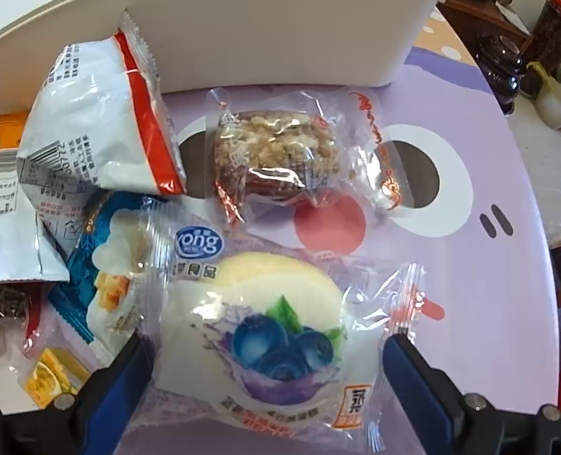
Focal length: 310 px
quick check: the point at (125,70) or the point at (260,95) closer to cam?
point at (125,70)
So is the point at (341,312) further from the camera than 0.06 meters, would you say? Answer yes or no.
Yes
The point at (260,95) is how far from the point at (482,275), in m? Leave out the unit.
0.153
From where this photo was taken, how far away is the point at (482,275), in m? Leave out the unit.
0.131
So which is further, the point at (325,103) or the point at (358,250)?
point at (325,103)
